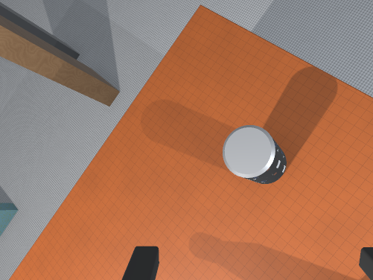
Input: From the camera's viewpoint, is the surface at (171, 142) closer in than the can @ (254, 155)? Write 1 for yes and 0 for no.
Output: 0
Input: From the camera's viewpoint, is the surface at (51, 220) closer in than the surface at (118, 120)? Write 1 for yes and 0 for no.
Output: 1
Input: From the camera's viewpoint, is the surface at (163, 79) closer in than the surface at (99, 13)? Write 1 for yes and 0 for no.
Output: 1
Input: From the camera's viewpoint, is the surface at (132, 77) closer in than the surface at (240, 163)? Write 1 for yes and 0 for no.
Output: 0
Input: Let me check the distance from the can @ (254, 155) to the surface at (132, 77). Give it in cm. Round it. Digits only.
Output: 130
